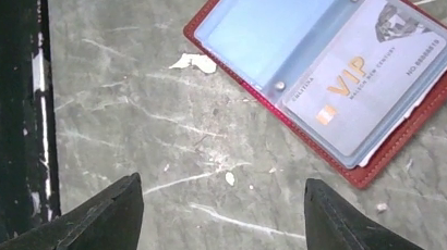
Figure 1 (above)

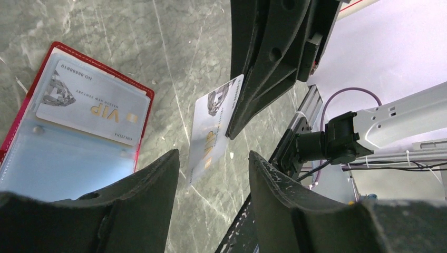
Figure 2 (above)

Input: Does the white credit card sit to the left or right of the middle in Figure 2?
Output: left
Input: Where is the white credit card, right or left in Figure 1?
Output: right
